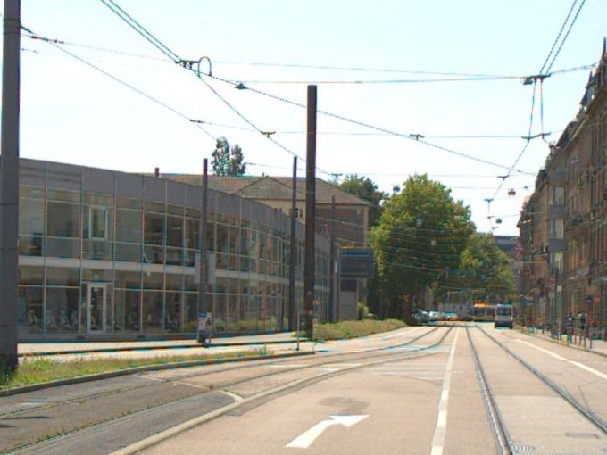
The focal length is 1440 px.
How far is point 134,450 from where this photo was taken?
576 inches

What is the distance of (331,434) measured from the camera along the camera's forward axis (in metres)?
17.9

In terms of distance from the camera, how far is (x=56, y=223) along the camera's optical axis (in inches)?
2632

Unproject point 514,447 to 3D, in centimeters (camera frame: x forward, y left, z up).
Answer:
(1707, -251, -250)

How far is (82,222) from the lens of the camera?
6238cm

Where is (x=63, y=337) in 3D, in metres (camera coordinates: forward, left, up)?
(61.27, 10.24, -4.48)

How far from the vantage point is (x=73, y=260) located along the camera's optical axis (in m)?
61.8

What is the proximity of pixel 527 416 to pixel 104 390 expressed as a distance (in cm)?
801

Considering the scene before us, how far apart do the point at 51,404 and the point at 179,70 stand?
6757mm

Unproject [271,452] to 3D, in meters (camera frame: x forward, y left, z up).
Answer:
(15.21, 0.34, -2.28)

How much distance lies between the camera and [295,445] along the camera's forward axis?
16147 mm

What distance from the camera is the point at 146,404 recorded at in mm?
22898

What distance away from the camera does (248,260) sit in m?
79.6

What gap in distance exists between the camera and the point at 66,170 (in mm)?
61662
